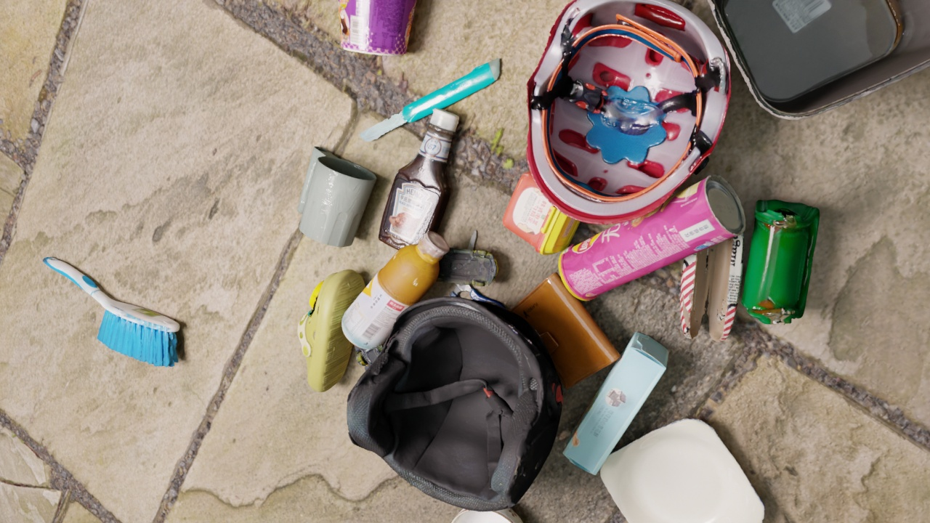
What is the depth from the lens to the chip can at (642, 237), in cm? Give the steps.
Edges: (560, 276), (739, 199)
Physical size across the line of sight: about 22.2 cm
Size in the image = sqrt((739 - 560)^2 + (276 - 199)^2) = 195 px
Focal length: about 670 px
Depth = focal length * physical size / size in the image = 670 * 22.2 / 195 = 76.3 cm
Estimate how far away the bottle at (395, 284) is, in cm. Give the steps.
Edges: (440, 236), (351, 343)
Physical size across the line of sight: about 18.5 cm
Size in the image = sqrt((440 - 351)^2 + (343 - 236)^2) = 139 px
Depth = focal length * physical size / size in the image = 670 * 18.5 / 139 = 89.2 cm
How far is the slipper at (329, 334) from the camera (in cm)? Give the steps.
Edges: (339, 271), (317, 392)
Physical size across the line of sight: about 17.7 cm
Size in the image = sqrt((339 - 317)^2 + (392 - 271)^2) = 123 px
Depth = focal length * physical size / size in the image = 670 * 17.7 / 123 = 96.4 cm
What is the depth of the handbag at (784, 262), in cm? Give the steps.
Edges: (789, 202), (769, 324)
Physical size across the line of sight: about 13.6 cm
Size in the image = sqrt((789 - 769)^2 + (324 - 202)^2) = 124 px
Depth = focal length * physical size / size in the image = 670 * 13.6 / 124 = 73.5 cm
